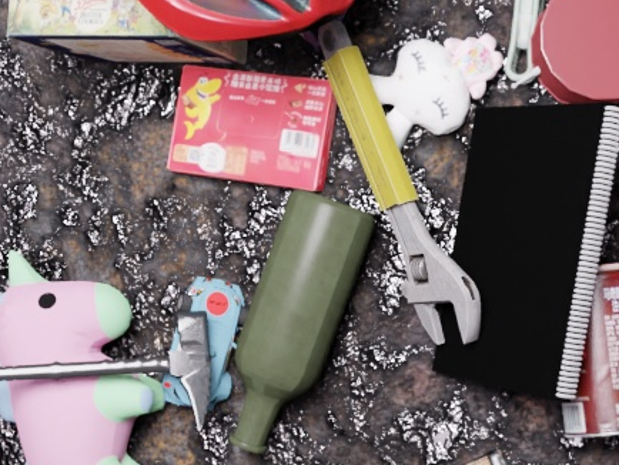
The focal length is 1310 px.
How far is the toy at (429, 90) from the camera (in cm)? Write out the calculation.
Opposite edges: (380, 101), (502, 55)
Physical span ≈ 10.1 cm
Span in pixels = √((502 − 380)² + (101 − 55)²) = 130 px
Depth = focal length × physical span / span in pixels = 1310 × 10.1 / 130 = 101.8 cm
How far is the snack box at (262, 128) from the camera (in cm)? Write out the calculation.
Opposite edges: (174, 116), (332, 138)
Physical span ≈ 13.0 cm
Span in pixels = √((332 − 174)² + (138 − 116)²) = 160 px
Depth = focal length × physical span / span in pixels = 1310 × 13.0 / 160 = 106.4 cm
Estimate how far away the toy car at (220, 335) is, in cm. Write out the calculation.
Opposite edges: (205, 276), (183, 405)
Physical span ≈ 10.6 cm
Span in pixels = √((205 − 183)² + (405 − 276)²) = 131 px
Depth = focal length × physical span / span in pixels = 1310 × 10.6 / 131 = 106.0 cm
